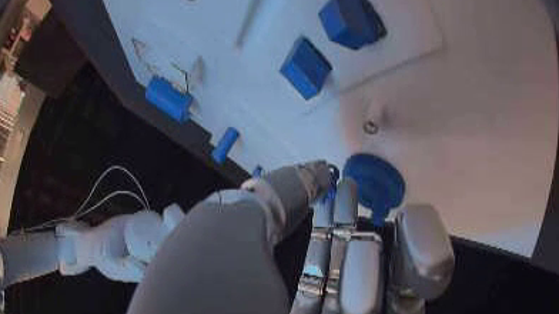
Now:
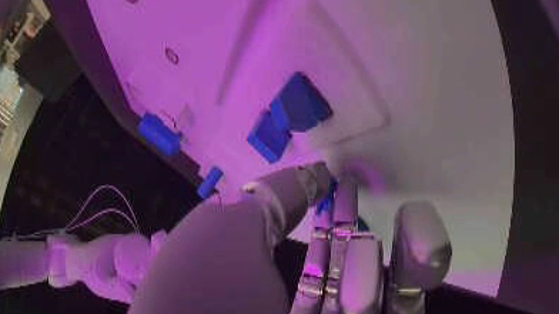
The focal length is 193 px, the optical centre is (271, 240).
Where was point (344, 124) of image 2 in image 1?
[396, 47]
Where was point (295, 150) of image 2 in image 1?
[335, 86]
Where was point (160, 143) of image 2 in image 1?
[168, 109]
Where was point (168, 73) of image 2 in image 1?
[182, 17]
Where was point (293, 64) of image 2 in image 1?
out of view
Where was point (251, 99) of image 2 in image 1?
[283, 28]
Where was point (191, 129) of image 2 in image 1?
[203, 89]
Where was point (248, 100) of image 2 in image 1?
[279, 31]
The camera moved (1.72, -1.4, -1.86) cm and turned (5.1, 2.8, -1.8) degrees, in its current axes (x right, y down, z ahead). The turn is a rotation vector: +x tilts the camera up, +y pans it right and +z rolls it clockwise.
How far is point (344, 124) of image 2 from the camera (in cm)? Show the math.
Match in image 1: (396, 47)
Lens distortion: too large to triangulate
Estimated depth ≈ 8.1 cm
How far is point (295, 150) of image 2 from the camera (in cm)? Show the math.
Match in image 1: (335, 86)
Lens distortion: too large to triangulate
Estimated depth ≈ 12.3 cm
